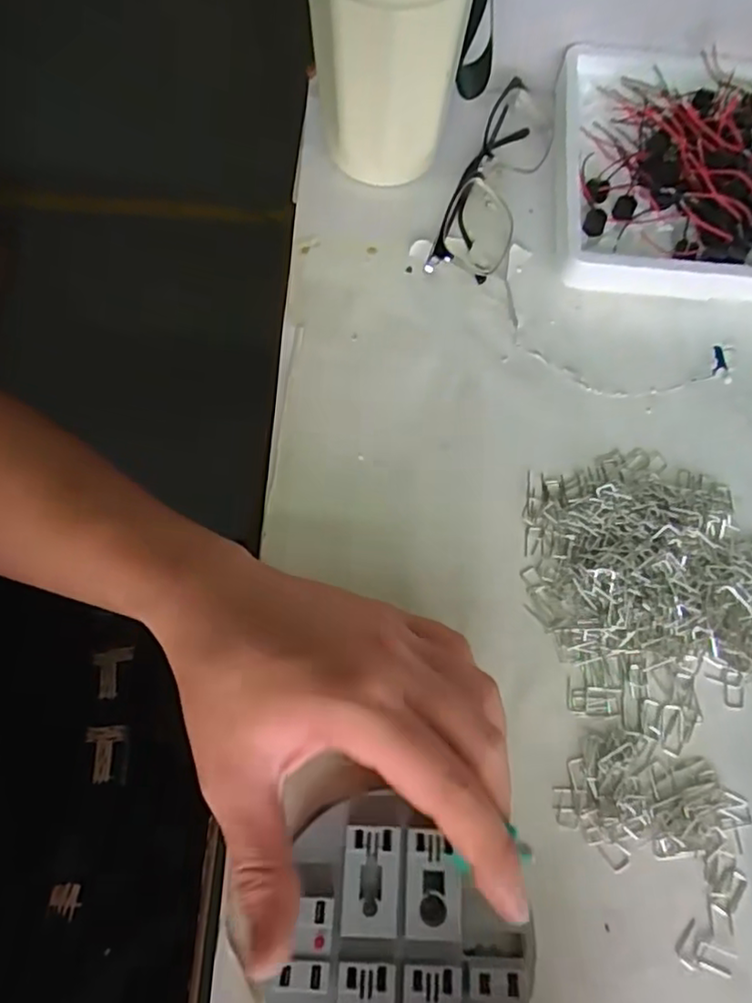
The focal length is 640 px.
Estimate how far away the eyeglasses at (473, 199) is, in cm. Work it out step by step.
Endpoints: (511, 79), (433, 272)
Physical span: about 12.2 cm
Span in the image = sqrt((511 - 433)^2 + (272 - 79)^2) = 208 px
Distance = focal length * physical span / span in the image = 640 * 12.2 / 208 = 37.5 cm
